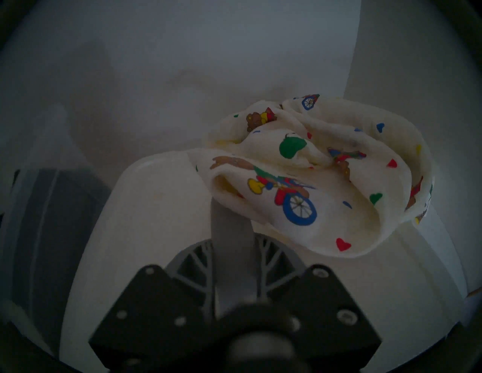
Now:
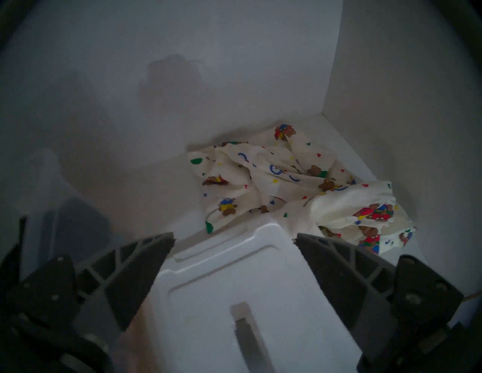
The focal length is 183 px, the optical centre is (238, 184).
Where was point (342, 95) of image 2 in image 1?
[365, 83]
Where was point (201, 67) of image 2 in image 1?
[224, 52]
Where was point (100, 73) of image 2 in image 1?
[122, 55]
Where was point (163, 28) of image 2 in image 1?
[188, 10]
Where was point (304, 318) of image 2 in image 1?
hidden
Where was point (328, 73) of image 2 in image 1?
[349, 62]
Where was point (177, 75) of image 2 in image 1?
[199, 59]
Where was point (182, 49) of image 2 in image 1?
[206, 32]
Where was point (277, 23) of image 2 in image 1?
[299, 9]
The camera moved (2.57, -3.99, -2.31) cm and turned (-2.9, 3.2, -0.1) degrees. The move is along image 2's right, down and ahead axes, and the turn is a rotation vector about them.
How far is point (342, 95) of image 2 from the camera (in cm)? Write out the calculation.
In image 1: (365, 83)
Lens distortion: too large to triangulate
Depth ≈ 37.9 cm
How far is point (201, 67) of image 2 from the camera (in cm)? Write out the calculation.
In image 1: (224, 52)
Lens distortion: too large to triangulate
Depth ≈ 31.1 cm
